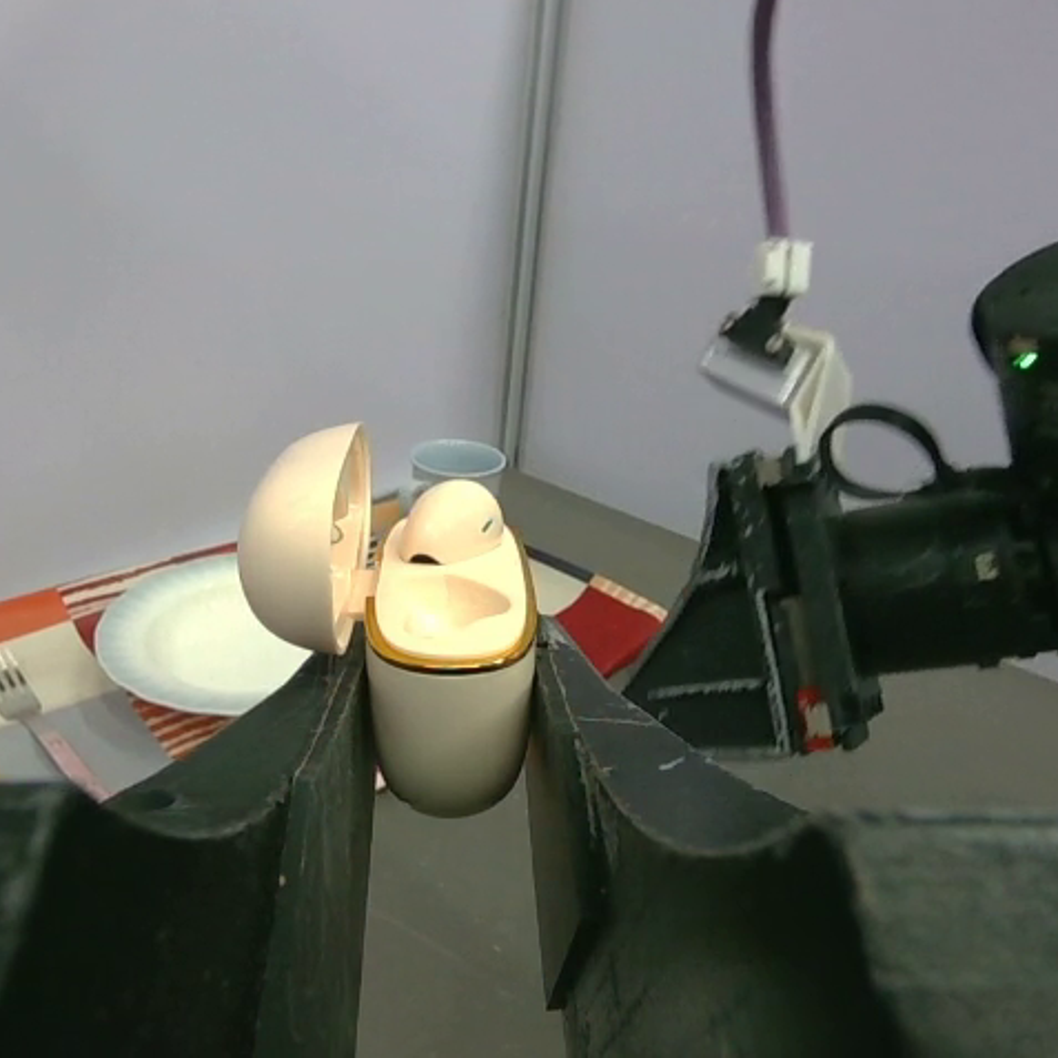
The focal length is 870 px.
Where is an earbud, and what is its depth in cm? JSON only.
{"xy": [458, 520], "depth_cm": 12.8}
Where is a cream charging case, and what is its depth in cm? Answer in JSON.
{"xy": [451, 631], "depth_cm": 10.8}
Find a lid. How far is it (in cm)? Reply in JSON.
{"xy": [304, 537], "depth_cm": 10.4}
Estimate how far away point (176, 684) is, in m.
0.57
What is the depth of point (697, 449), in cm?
91.4
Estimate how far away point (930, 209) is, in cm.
70.2
